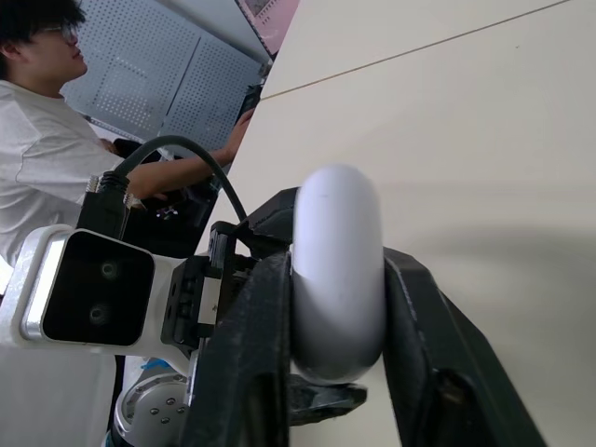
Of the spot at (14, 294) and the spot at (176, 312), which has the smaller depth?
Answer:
spot at (14, 294)
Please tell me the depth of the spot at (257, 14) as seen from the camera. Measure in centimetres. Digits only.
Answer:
105.9
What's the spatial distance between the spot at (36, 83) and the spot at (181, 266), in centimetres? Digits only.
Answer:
99.2
